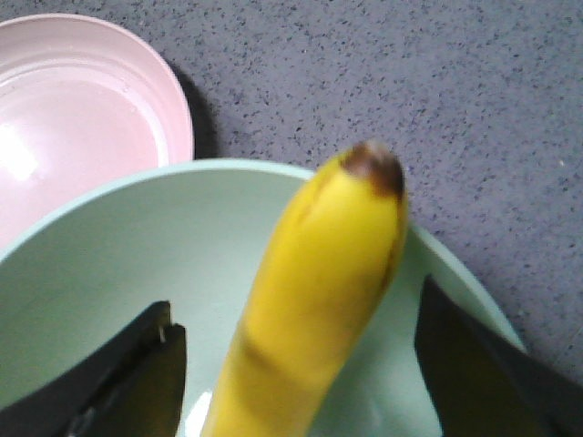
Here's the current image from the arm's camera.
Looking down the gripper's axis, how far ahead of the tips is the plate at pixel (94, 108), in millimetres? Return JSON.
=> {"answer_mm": 175}
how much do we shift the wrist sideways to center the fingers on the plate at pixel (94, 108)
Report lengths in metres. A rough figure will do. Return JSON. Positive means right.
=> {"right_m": -0.12}
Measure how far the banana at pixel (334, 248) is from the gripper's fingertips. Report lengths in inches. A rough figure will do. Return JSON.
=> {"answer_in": 1}
